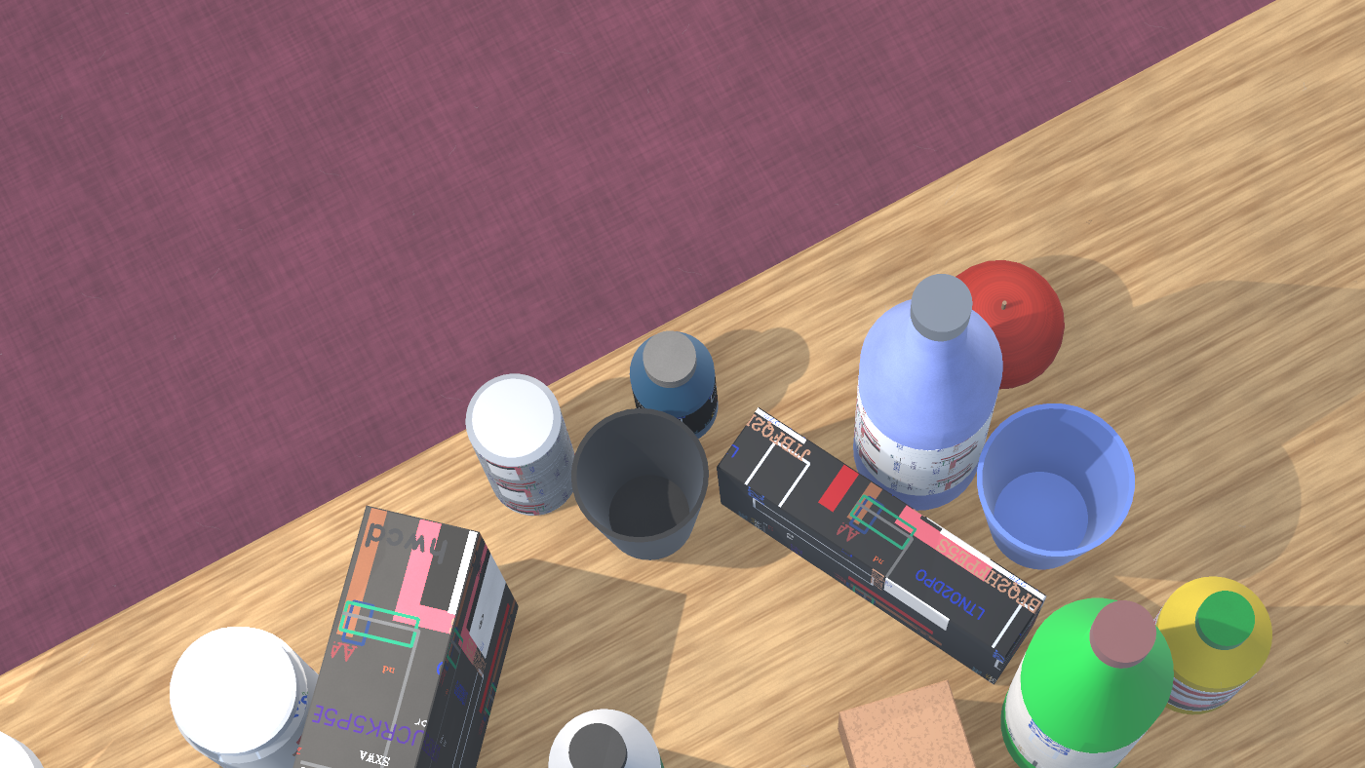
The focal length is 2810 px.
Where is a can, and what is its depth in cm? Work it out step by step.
Location: (522, 443)
Opposite edges: (479, 459), (566, 430)
Size in the image = sqrt((566 - 479)^2 + (459 - 430)^2) = 92 px
True size ≈ 5.1 cm
Distance = focal length * true size / size in the image = 2810 * 5.1 / 92 = 155.8 cm
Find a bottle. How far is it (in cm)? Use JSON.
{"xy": [1087, 686], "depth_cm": 140.1}
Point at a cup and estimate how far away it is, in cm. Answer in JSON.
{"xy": [1054, 484], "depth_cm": 165.9}
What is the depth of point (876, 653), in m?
1.641
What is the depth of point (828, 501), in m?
1.568
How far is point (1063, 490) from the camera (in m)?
1.658
